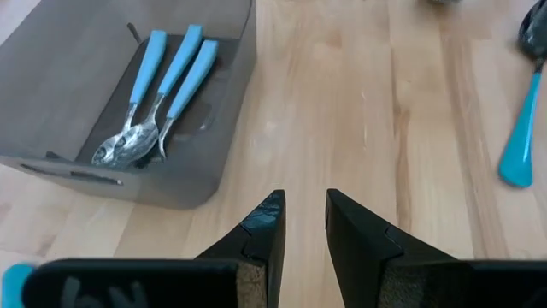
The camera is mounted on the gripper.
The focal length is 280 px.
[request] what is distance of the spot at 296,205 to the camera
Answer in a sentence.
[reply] The z-distance from the camera to the spot at 296,205 is 198 mm.
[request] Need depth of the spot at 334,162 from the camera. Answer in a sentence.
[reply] Seen from the camera, the spot at 334,162 lies at a depth of 212 mm.
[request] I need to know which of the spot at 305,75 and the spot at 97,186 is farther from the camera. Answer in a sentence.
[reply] Given the spot at 305,75 and the spot at 97,186, the farther one from the lens is the spot at 305,75.
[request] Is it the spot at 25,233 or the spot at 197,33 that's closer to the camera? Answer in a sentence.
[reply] Of the spot at 25,233 and the spot at 197,33, the camera is closer to the spot at 25,233.
